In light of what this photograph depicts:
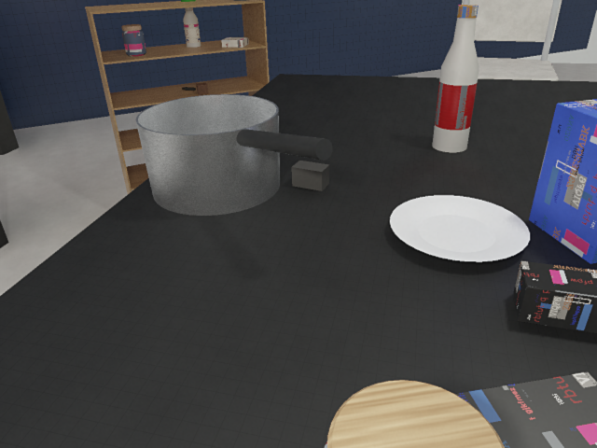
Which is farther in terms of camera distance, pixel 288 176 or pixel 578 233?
pixel 288 176

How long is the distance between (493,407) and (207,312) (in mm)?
271

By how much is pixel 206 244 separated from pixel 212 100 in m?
0.289

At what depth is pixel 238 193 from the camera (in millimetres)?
643

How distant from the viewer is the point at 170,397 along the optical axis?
0.380 meters

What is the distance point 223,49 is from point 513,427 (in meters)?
1.699

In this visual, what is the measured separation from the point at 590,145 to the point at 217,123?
20.87 inches

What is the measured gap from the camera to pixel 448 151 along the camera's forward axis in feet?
2.714

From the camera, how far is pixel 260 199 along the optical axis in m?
0.671

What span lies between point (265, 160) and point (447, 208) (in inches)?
9.96

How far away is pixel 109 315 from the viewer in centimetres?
46.9

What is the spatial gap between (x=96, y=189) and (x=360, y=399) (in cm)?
221.5

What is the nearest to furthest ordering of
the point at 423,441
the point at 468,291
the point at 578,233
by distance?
the point at 423,441, the point at 468,291, the point at 578,233

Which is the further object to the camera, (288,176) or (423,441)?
(288,176)

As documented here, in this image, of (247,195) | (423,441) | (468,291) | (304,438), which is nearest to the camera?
(423,441)

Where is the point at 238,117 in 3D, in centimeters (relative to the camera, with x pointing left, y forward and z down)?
(9.8, 77.2, -17.4)

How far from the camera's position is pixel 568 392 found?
325 mm

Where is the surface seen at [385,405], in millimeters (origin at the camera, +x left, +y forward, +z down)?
(-39, 213, 81)

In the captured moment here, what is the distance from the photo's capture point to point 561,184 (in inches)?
21.60

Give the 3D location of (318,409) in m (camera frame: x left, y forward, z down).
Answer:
(-0.015, 0.366, 0.143)

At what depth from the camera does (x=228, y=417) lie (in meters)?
0.361

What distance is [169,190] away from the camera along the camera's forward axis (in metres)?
0.644
